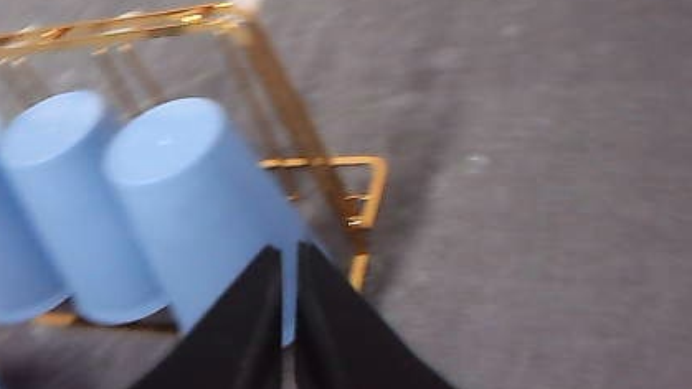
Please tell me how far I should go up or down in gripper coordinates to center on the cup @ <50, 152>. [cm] 8.1 centimeters down
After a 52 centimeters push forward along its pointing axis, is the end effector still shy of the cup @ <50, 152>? no
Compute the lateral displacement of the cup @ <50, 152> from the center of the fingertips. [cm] 11.1 centimeters to the left
